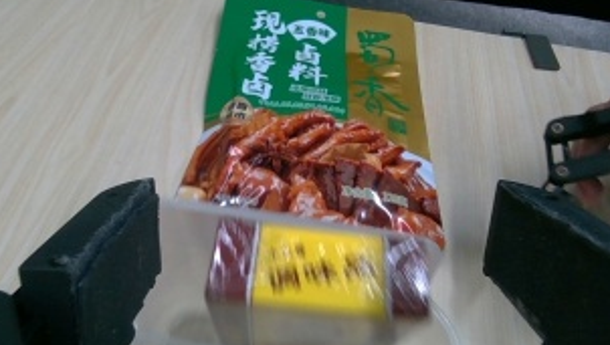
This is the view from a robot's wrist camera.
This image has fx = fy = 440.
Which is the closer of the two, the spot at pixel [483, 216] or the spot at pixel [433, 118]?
the spot at pixel [483, 216]
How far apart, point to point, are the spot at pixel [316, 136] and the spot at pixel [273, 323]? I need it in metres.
0.181 m
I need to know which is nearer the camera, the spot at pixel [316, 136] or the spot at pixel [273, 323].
the spot at pixel [273, 323]
